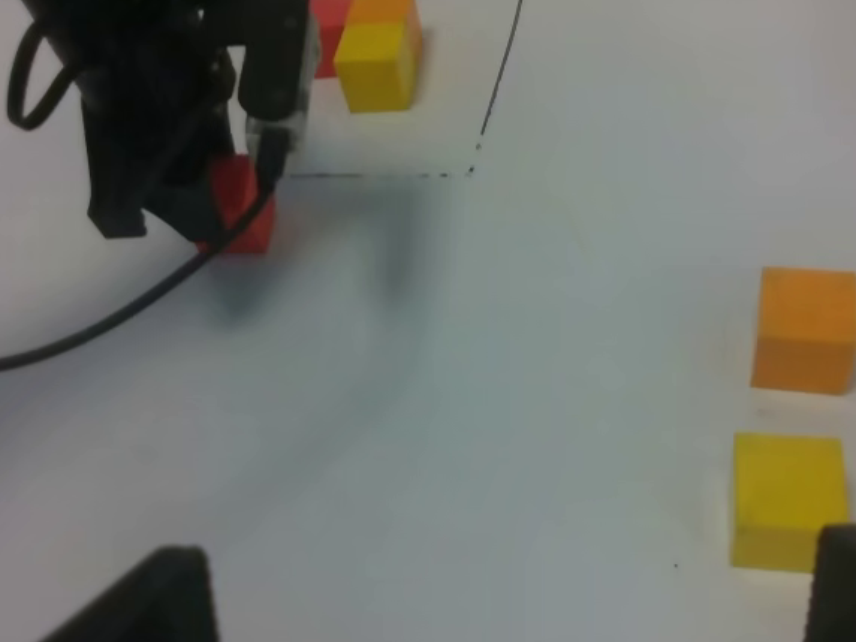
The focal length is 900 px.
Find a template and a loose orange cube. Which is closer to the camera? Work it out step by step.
Template: at (446, 102), depth ≈ 59.4 cm
Loose orange cube: at (805, 328), depth ≈ 39.0 cm
Depths: 39.0 < 59.4
Answer: loose orange cube
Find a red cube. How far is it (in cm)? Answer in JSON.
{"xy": [238, 207], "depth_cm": 46.0}
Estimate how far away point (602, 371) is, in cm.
43.8
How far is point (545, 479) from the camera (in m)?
0.407
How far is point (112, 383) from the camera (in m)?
0.487
